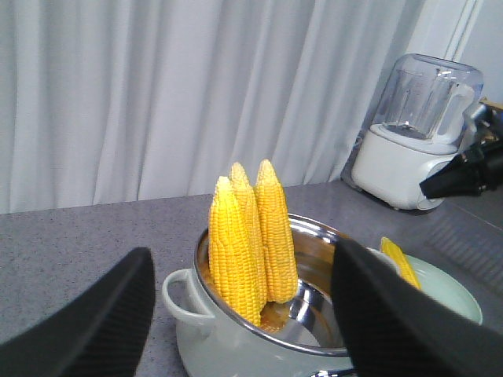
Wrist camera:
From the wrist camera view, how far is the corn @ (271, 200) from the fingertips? 37 cm.
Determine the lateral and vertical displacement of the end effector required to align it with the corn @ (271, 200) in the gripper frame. Right 4 cm and down 14 cm.
